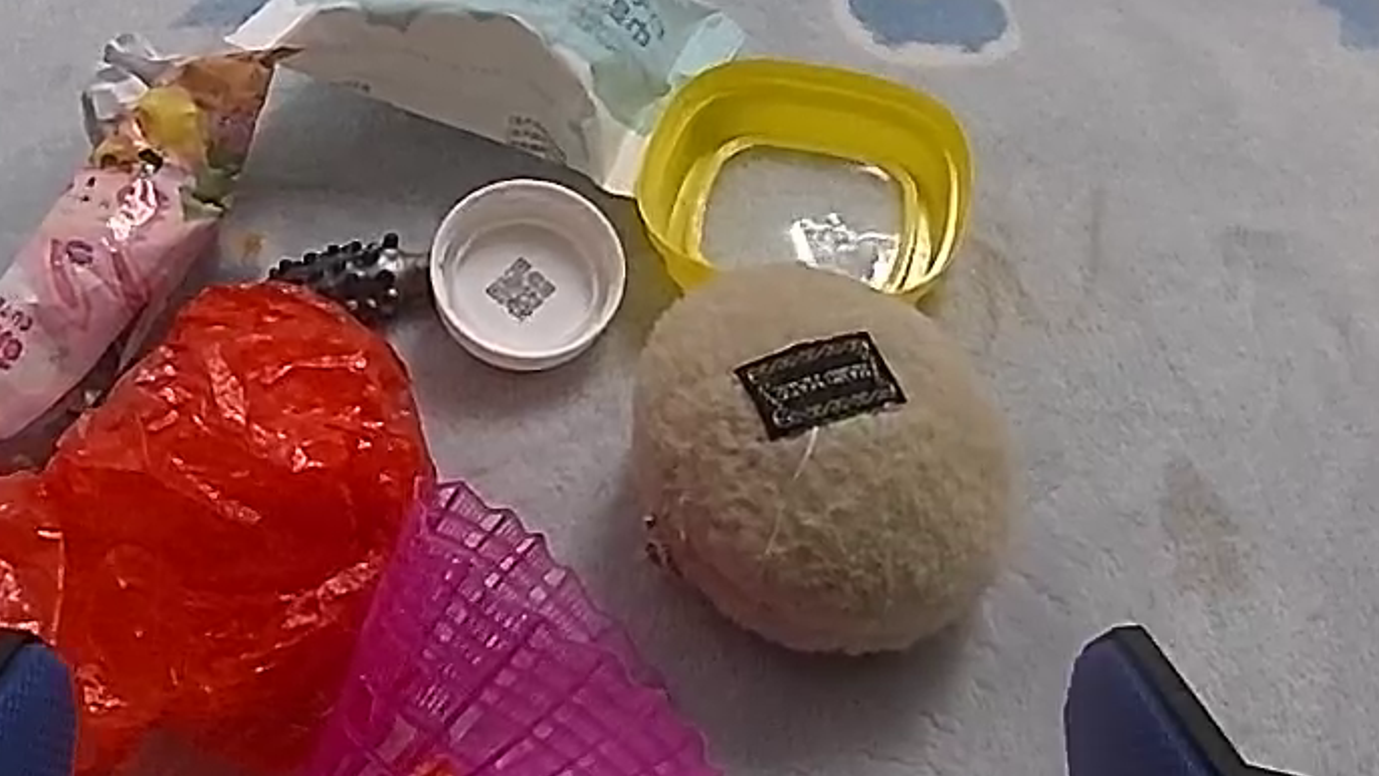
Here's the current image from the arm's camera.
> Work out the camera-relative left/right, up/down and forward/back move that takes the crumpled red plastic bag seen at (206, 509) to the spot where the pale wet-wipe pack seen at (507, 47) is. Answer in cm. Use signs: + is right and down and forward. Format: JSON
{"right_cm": 4.0, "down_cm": -9.2, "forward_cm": 9.8}
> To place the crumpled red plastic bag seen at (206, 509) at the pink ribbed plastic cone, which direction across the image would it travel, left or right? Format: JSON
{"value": "right"}
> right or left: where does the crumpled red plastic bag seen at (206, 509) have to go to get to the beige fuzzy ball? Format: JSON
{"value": "right"}
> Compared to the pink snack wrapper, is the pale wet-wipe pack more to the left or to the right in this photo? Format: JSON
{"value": "right"}
